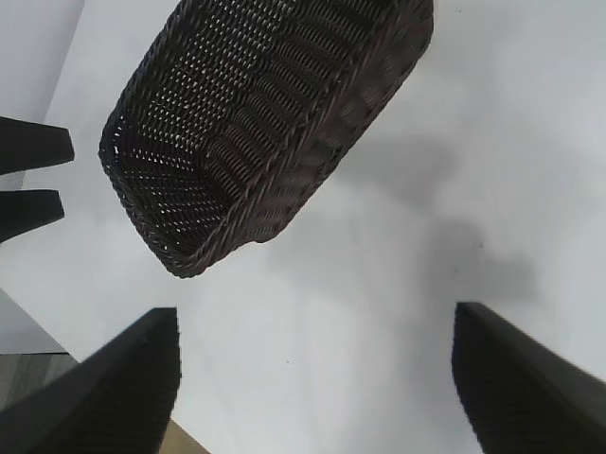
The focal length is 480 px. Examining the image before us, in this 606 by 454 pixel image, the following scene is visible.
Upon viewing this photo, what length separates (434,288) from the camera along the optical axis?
33.3 cm

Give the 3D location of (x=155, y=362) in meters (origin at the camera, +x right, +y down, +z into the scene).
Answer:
(-0.032, 0.032, 0.105)

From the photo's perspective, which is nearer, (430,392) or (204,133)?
(430,392)

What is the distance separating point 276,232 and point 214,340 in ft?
0.369

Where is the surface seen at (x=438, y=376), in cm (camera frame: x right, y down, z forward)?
(8.6, 10.4, 31.7)

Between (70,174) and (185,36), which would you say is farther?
(70,174)

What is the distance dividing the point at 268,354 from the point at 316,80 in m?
0.230

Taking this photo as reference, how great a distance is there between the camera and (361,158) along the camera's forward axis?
390 millimetres

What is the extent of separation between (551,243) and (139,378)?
0.278m

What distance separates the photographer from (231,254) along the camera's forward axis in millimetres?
435

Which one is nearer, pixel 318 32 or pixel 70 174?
pixel 318 32

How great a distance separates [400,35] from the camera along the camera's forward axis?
0.303 meters

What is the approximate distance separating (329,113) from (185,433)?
298 mm

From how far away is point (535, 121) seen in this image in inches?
12.88

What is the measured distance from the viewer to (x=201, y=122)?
44.8 cm

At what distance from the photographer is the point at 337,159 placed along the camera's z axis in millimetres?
378

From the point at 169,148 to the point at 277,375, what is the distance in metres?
0.222

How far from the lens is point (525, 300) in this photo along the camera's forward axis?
0.302m

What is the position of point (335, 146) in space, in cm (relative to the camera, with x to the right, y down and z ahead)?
(2.1, -5.2, 35.4)

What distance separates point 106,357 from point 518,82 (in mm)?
331

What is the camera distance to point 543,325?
295 mm
